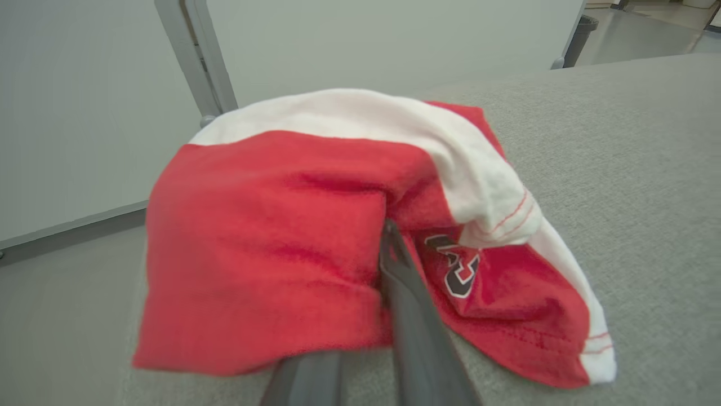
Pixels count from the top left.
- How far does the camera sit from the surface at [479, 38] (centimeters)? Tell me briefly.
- The camera sees the surface at [479, 38] at a depth of 69.2 centimeters.
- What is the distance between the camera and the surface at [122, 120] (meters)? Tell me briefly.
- The z-distance from the camera to the surface at [122, 120] is 0.502 meters.
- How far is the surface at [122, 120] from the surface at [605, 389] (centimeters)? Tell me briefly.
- Measured point to point, the surface at [122, 120] and the surface at [605, 389] are 71.2 centimeters apart.
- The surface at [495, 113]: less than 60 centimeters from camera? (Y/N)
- Y
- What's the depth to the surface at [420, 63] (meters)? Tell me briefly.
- The camera sees the surface at [420, 63] at a depth of 0.671 meters.
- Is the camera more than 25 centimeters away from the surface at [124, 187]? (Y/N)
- Y
